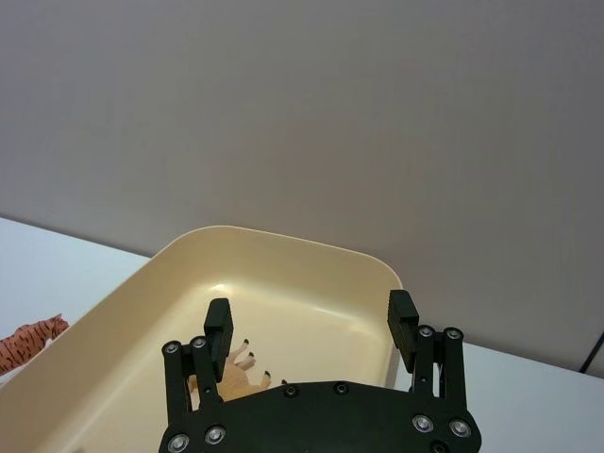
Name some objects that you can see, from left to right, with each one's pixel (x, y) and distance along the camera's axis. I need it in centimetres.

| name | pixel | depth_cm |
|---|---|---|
| orange tiger figurine | [27, 341] | 33.9 |
| orange tiger figurine | [235, 384] | 34.7 |
| beige plastic bin | [307, 310] | 41.7 |

